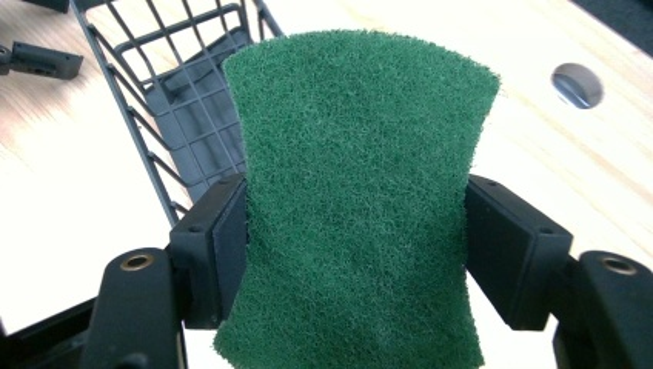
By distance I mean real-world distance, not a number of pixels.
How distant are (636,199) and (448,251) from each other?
0.309 m

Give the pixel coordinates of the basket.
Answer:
(182, 99)

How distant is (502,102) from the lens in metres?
0.298

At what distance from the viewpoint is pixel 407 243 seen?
0.078m

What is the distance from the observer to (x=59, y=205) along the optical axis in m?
0.241

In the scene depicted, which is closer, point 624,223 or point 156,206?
point 156,206

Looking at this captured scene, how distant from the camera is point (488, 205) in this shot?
3.02 inches

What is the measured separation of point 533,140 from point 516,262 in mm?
268

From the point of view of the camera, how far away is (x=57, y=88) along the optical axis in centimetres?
26.8

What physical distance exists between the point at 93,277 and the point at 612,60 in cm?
48.3

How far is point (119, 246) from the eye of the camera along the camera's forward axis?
0.236m

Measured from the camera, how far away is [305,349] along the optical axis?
3.16 inches

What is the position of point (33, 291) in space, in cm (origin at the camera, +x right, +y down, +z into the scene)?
(-19.8, 7.3, 22.4)

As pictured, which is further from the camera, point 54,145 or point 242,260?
point 54,145

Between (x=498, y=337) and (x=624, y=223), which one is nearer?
(x=498, y=337)

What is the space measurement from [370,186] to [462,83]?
32 millimetres

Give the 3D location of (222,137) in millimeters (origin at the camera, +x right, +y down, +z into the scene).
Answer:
(-70, -32, 228)

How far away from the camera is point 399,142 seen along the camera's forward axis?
0.250 ft
